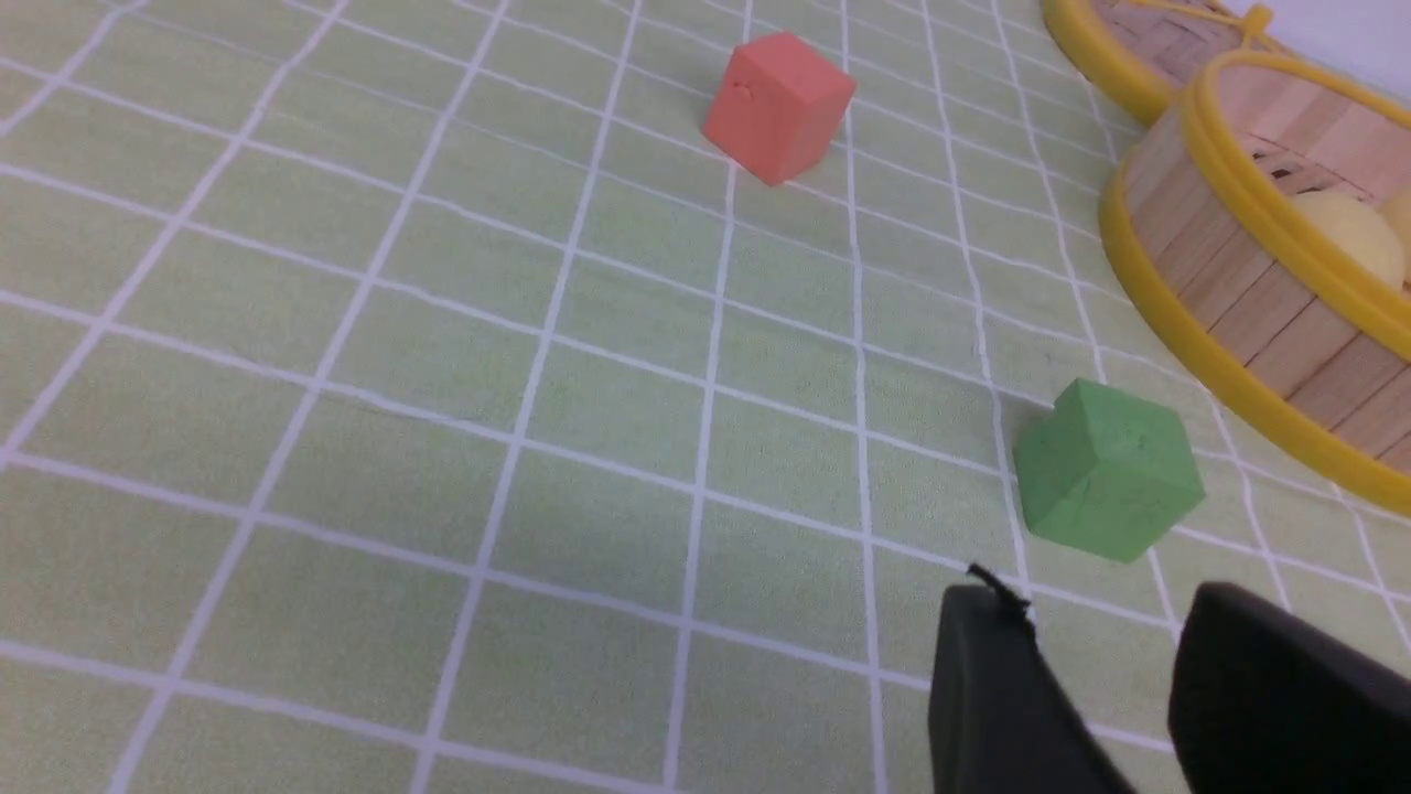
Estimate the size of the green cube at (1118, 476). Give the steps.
True size ≈ 5.3 cm
Opposite edges: (1018, 443), (1199, 503)
Apparent size = √((1199 - 1018)² + (503 - 443)²) = 191 px
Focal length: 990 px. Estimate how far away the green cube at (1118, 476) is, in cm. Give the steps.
Depth = focal length · true size / apparent size = 990 · 5.3 / 191 = 27.5 cm
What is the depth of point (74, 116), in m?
0.27
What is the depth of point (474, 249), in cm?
28.7
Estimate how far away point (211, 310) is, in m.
0.24
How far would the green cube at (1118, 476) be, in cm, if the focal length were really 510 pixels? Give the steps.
Depth = focal length · true size / apparent size = 510 · 5.3 / 191 = 14.2 cm
